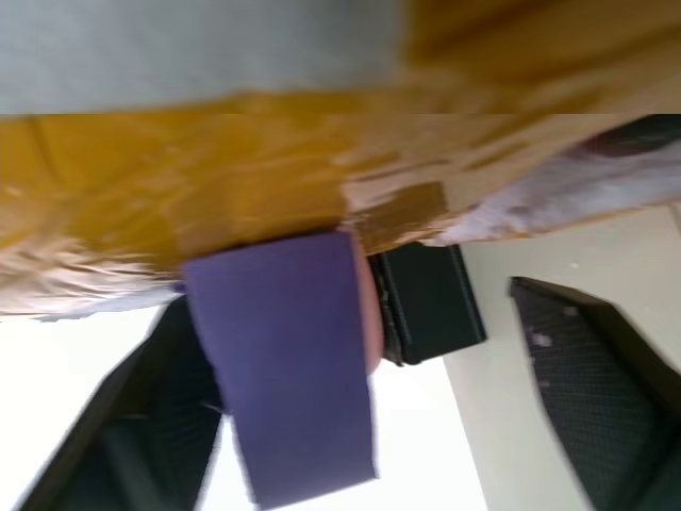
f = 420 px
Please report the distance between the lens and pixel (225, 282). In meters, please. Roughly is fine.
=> About 0.06m
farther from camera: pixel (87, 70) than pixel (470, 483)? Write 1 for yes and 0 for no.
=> 0
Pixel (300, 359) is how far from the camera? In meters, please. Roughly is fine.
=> About 0.07m
